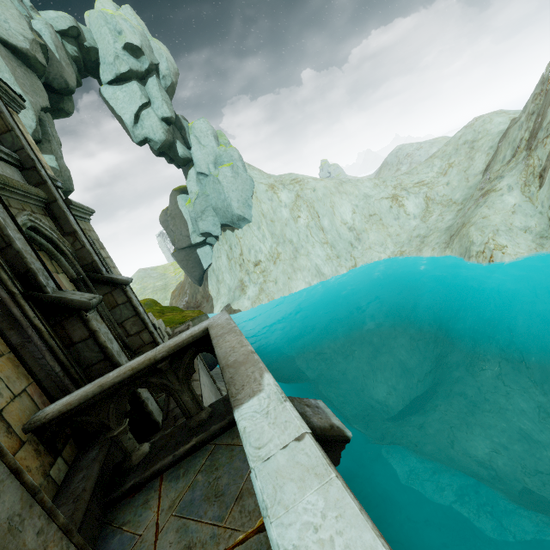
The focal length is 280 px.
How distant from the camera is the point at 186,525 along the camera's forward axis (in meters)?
2.88

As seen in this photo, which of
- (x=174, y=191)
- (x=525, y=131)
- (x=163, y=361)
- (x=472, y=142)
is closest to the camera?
(x=163, y=361)

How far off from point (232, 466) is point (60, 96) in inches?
989

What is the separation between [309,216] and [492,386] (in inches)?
750

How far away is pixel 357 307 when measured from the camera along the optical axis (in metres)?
24.5

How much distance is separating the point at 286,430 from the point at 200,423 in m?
3.15

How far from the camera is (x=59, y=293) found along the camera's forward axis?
4.45 meters

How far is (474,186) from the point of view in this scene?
69.2 feet

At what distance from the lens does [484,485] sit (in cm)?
988

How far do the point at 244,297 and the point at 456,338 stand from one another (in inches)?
722

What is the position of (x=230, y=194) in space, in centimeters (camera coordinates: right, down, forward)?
(-449, -815, 2791)

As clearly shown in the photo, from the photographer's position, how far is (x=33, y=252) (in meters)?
4.50

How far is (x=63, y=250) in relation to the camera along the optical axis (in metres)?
6.66

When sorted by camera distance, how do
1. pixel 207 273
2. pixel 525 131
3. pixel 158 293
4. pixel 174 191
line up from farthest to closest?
pixel 158 293
pixel 207 273
pixel 174 191
pixel 525 131

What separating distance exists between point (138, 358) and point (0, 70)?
59.0 feet

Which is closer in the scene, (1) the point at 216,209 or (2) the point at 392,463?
(2) the point at 392,463

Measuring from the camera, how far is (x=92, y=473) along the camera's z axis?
352cm

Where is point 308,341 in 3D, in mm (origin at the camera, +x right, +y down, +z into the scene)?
(2963, 5964, 24625)

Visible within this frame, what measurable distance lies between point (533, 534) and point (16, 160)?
17.4 meters

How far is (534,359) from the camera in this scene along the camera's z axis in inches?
551

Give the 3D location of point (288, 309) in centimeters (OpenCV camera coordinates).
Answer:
(128, 333, 2633)

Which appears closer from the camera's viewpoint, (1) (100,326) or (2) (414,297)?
(1) (100,326)

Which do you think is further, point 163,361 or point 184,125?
point 184,125
